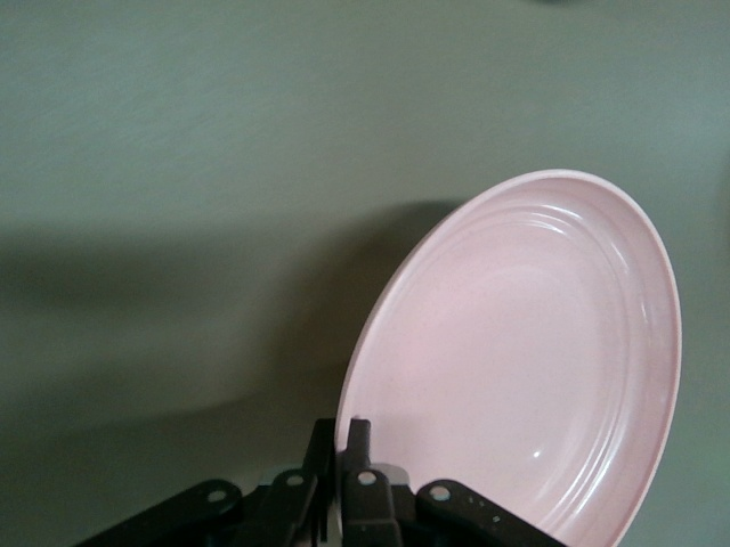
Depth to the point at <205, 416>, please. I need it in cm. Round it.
19 centimetres
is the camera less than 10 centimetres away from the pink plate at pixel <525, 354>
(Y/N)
N
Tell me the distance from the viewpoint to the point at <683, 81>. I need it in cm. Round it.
32 centimetres
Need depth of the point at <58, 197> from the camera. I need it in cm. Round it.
15 centimetres
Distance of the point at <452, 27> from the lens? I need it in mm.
218 millimetres
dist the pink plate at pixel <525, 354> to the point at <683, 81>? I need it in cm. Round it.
28 centimetres
